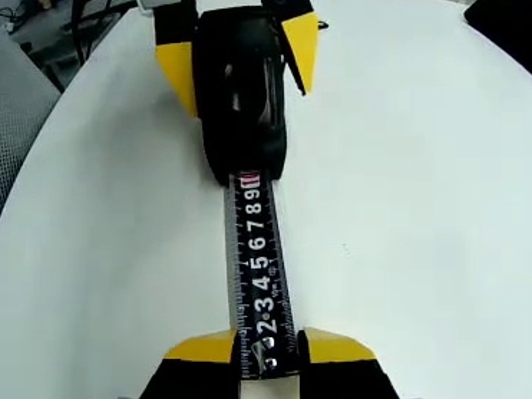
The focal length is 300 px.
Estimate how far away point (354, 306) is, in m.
0.13
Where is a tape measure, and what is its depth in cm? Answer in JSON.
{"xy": [267, 335], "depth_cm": 11.6}
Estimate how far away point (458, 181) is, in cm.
17.0
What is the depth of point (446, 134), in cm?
19.8
